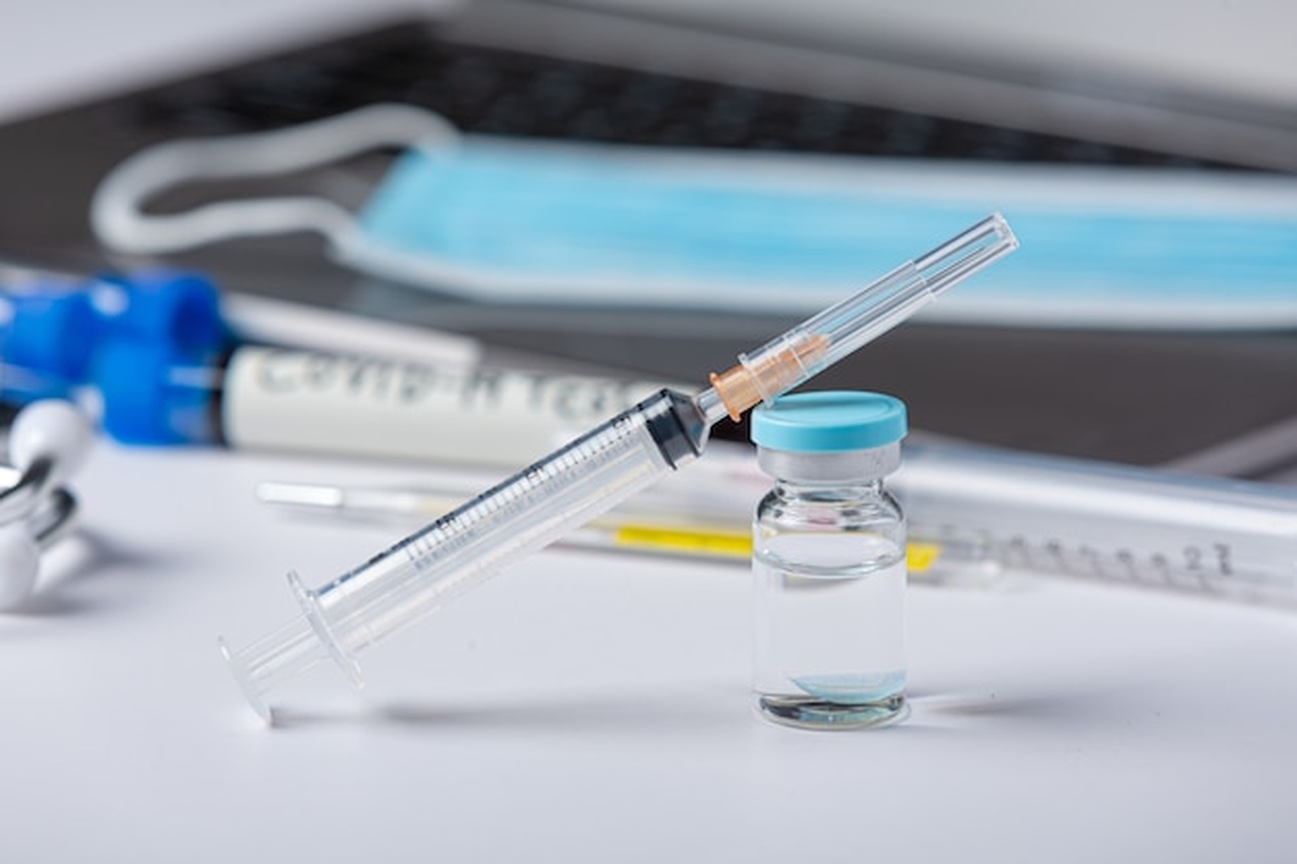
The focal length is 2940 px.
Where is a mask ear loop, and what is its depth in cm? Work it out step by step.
Pixel: (251, 162)
Edge pixels: (94, 220), (454, 129)
Span in the image = √((454 − 94)² + (220 − 129)²) = 371 px
Real span ≈ 7.5 cm
Distance = focal length × real span ÷ span in the image = 2940 × 7.5 ÷ 371 = 59.4 cm
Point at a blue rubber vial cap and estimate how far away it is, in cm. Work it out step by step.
Pixel: (829, 421)
Edge pixels: (753, 425), (904, 419)
Span in the image = √((904 − 753)² + (425 − 419)²) = 151 px
Real span ≈ 1.8 cm
Distance = focal length × real span ÷ span in the image = 2940 × 1.8 ÷ 151 = 35.0 cm
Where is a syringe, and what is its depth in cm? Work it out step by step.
Pixel: (587, 477)
Edge pixels: (239, 682), (1010, 235)
Span in the image = √((1010 − 239)² + (682 − 235)²) = 891 px
Real span ≈ 11.0 cm
Distance = focal length × real span ÷ span in the image = 2940 × 11.0 ÷ 891 = 36.3 cm
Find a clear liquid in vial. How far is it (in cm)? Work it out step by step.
Pixel: (829, 628)
Edge pixels: (825, 533), (833, 726)
Span in the image = √((833 − 825)² + (726 − 533)²) = 193 px
Real span ≈ 2.4 cm
Distance = focal length × real span ÷ span in the image = 2940 × 2.4 ÷ 193 = 36.6 cm
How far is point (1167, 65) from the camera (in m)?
0.591
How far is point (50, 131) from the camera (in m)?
0.621
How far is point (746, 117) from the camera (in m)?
0.622
